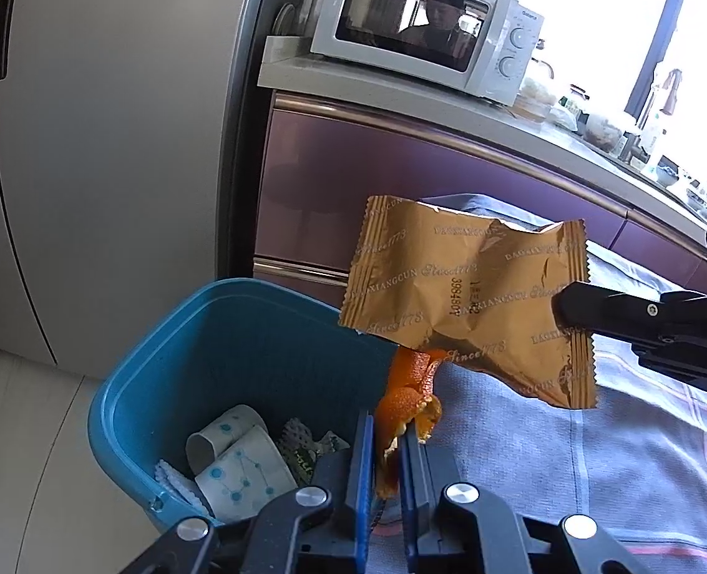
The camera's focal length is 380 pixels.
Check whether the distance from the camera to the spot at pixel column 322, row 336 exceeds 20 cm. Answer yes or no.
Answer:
yes
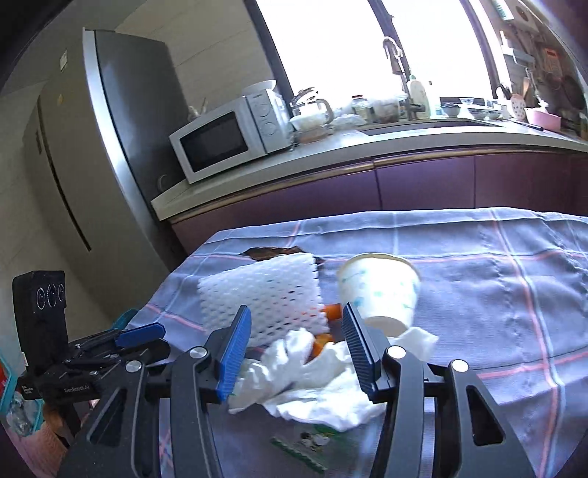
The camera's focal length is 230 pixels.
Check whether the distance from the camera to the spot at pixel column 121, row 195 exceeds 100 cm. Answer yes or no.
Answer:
no
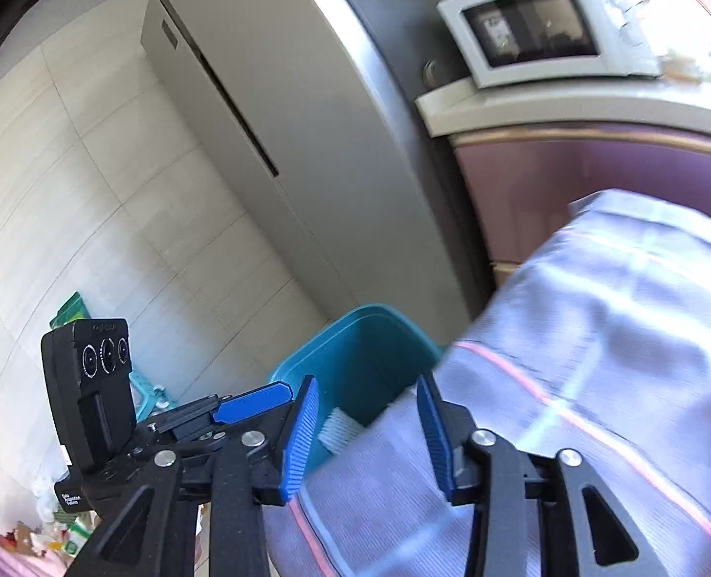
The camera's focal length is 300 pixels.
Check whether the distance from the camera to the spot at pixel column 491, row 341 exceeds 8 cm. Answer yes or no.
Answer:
yes
